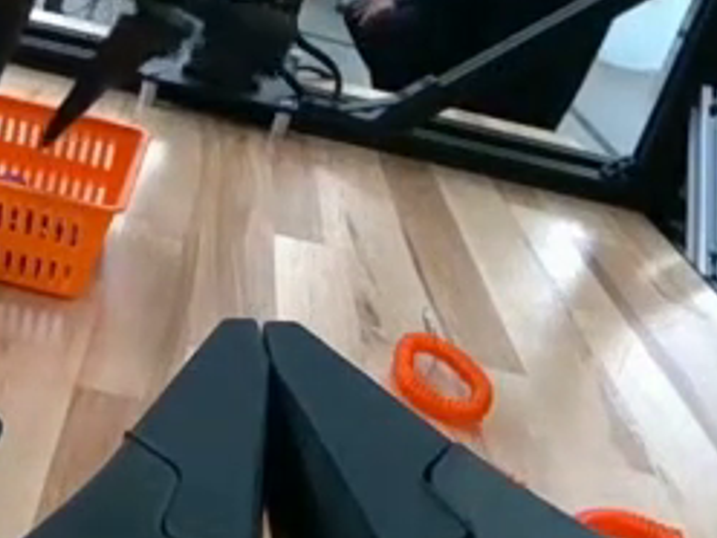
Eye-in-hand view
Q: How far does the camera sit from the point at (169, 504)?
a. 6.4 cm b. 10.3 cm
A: a
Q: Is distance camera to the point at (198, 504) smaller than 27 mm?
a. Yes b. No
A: b
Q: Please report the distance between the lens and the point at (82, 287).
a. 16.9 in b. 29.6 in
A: a
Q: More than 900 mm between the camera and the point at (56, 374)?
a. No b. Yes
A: a
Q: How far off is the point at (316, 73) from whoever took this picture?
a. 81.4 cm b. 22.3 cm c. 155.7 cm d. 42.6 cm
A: a
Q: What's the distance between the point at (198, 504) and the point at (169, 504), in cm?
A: 0.2 cm
